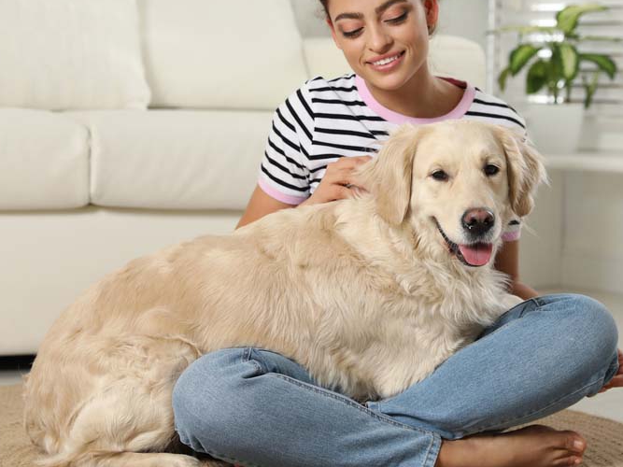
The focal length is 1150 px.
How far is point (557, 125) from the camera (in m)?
4.160
